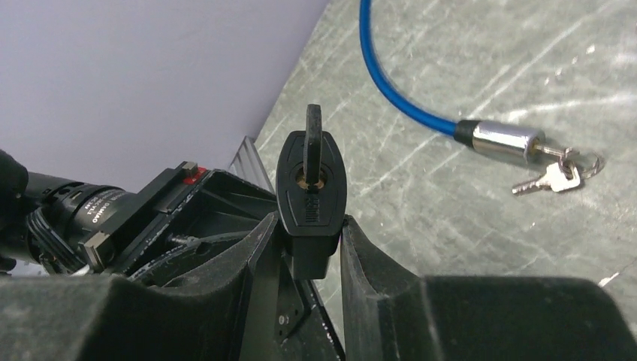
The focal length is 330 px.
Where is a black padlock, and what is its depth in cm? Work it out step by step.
Location: (312, 195)
Edges: (276, 191), (346, 191)
Size in pixels = 346 - 276 = 70 px
Real size ≈ 2.7 cm
Depth = focal length · real size / size in pixels = 330 · 2.7 / 70 = 12.7 cm
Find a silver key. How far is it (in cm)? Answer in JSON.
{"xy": [553, 180], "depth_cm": 21.2}
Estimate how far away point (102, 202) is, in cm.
19.0
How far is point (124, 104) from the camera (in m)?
0.530
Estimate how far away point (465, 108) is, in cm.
28.1
